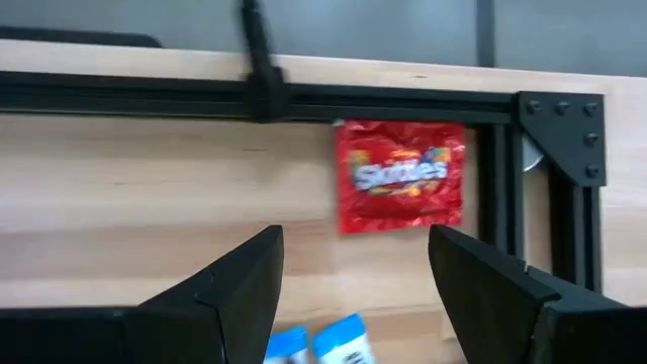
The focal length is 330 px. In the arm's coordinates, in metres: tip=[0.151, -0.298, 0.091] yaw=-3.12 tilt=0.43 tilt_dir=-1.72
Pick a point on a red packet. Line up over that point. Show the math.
Red packet: at (400, 174)
Going straight down, the gripper lands at: (333, 221)
Offset right in the picture ≈ 0.044 m
Offset up in the picture ≈ 0.030 m
Picture right, in the arm's axes = (cos(yaw), sin(yaw)) = (cos(-3.12), sin(-3.12)) = (-1.000, -0.022)
Picture up, in the arm's axes = (-sin(yaw), cos(yaw)) = (0.022, -1.000)
Move = offset right · picture right + offset up · picture up = 0.044 · (-1.000, -0.022) + 0.030 · (0.022, -1.000) = (-0.043, -0.031) m
New position = tip + move = (0.151, -0.298) + (-0.043, -0.031) = (0.108, -0.329) m
Distance to move = √((-0.043)² + (-0.031)²) = 0.053 m
Lined up before the move (within 0.02 m)? 0.053 ≥ 0.02, so no
